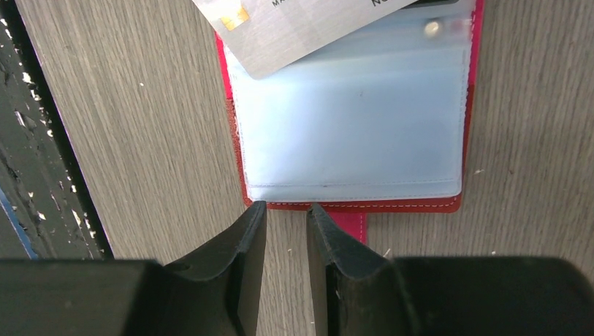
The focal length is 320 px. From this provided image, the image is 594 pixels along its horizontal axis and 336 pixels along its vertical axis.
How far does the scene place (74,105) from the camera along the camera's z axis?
167mm

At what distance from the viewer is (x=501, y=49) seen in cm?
11.9

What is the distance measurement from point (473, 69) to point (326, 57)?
5.6 cm

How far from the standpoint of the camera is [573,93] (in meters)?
0.120

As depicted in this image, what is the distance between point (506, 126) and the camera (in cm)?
12.9

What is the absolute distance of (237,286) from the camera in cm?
7.1

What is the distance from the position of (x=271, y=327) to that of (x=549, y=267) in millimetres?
202

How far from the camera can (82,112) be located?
0.551 feet

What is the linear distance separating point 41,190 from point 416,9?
0.767 feet

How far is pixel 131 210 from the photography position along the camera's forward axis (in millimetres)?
190

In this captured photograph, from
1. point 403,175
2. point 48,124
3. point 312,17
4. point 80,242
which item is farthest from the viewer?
point 80,242

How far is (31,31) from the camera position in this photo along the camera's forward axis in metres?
0.154

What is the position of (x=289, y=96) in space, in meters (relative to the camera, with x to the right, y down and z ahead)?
(-0.003, -0.030, 0.133)

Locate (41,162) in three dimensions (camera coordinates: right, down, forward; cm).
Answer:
(-15.6, -0.3, 18.8)

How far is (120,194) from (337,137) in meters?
0.136

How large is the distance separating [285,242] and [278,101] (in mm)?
81

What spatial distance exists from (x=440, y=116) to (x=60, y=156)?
8.12 inches

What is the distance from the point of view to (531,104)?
0.124m

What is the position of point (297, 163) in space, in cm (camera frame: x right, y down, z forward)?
(0.0, -0.2, 14.4)

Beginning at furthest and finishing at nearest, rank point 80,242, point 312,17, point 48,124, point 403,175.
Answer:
point 80,242, point 48,124, point 403,175, point 312,17

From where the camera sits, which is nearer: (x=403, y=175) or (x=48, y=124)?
(x=403, y=175)

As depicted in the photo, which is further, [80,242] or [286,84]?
[80,242]

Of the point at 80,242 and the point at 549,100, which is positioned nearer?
the point at 549,100
